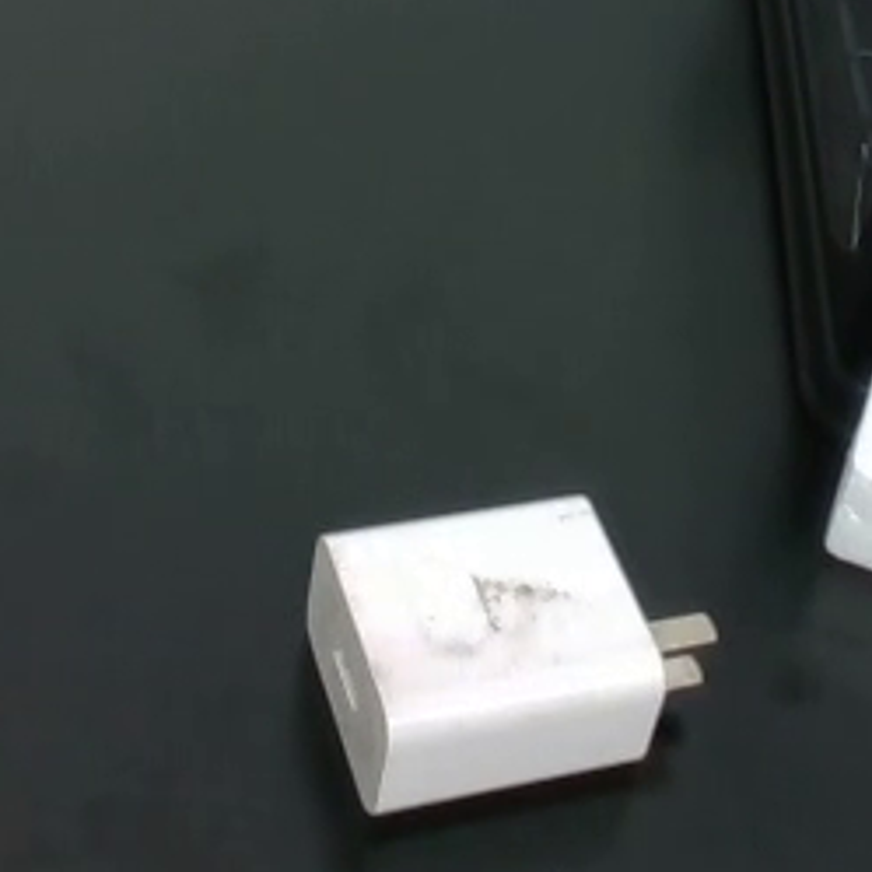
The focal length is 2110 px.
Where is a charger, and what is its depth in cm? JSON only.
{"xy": [488, 649], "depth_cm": 37.9}
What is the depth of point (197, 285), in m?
0.481
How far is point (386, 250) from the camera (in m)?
0.503
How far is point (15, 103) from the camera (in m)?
0.523
